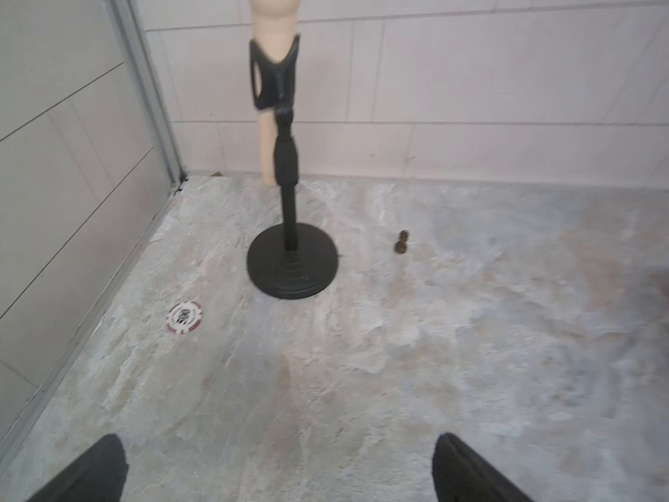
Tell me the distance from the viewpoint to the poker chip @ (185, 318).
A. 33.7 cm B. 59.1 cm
A.

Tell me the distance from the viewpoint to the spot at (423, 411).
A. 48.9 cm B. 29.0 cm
B.

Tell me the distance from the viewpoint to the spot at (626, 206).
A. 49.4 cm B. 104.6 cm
A.

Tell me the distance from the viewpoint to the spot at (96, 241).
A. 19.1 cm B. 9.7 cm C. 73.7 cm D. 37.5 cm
D.

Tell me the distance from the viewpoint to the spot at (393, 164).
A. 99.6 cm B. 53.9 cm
B.

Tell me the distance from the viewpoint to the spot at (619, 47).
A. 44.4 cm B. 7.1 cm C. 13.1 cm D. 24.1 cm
A.

